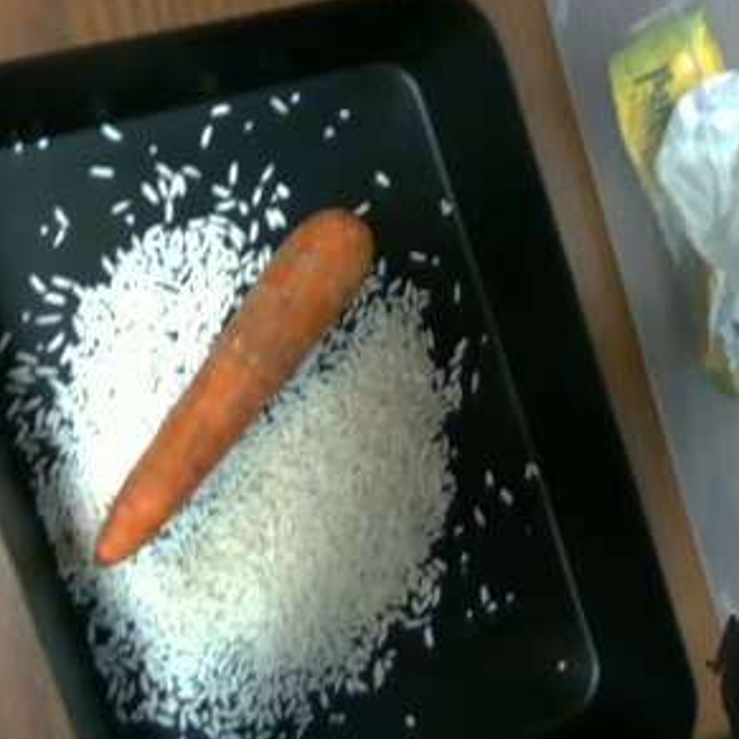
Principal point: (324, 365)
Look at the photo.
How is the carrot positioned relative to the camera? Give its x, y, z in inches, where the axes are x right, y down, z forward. (-0.4, -0.7, 9.8)
